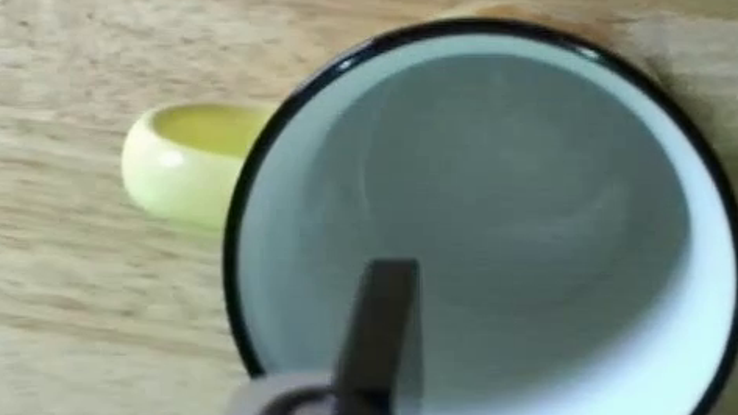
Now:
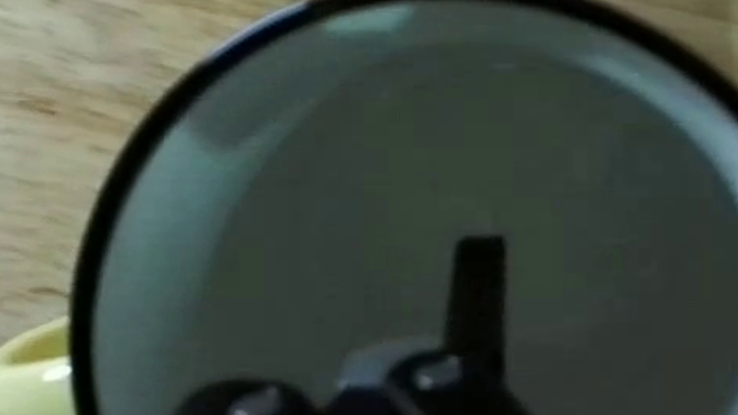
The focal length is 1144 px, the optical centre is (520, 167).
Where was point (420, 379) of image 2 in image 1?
on the gripper
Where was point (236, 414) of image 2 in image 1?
on the gripper
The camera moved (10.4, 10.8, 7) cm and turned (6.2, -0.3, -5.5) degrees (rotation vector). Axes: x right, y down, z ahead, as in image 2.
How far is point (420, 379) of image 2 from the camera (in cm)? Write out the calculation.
Match in image 1: it moves with the camera, so can't triangulate
Depth by eye: about 12.1 cm
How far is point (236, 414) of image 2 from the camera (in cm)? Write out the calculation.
Match in image 1: it moves with the camera, so can't triangulate
Depth by eye: about 11.3 cm
